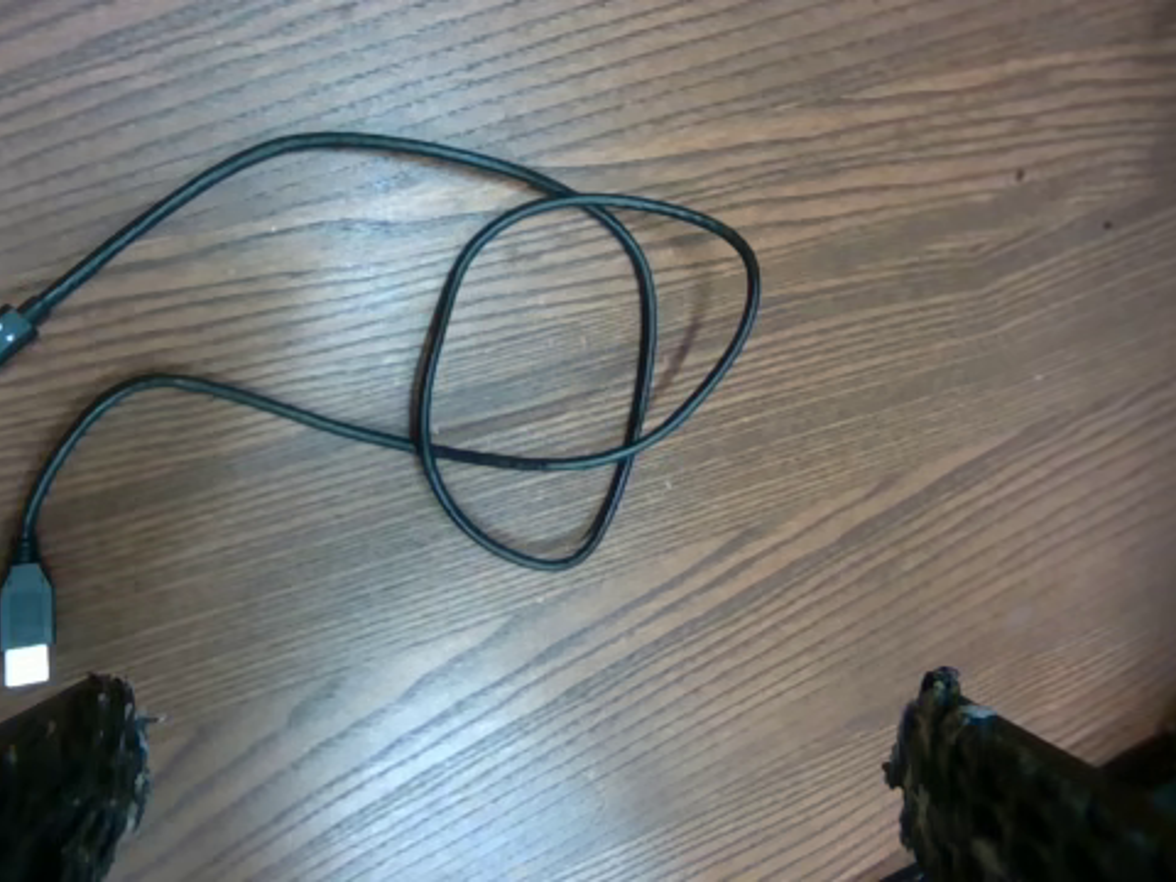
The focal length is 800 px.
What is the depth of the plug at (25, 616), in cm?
25.6
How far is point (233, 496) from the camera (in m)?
0.27
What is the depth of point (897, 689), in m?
0.38
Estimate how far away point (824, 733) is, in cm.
37.0
